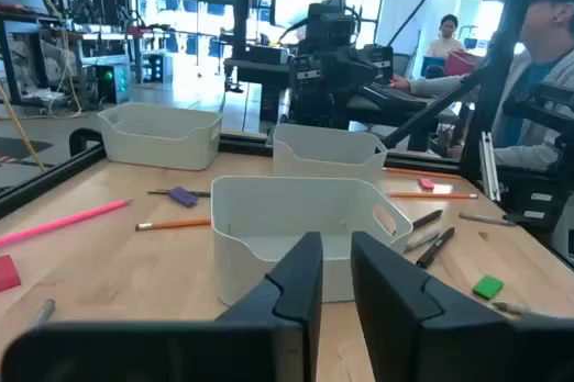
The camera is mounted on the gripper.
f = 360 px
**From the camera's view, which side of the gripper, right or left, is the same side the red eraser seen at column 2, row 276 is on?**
left

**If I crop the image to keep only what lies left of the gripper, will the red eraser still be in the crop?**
yes

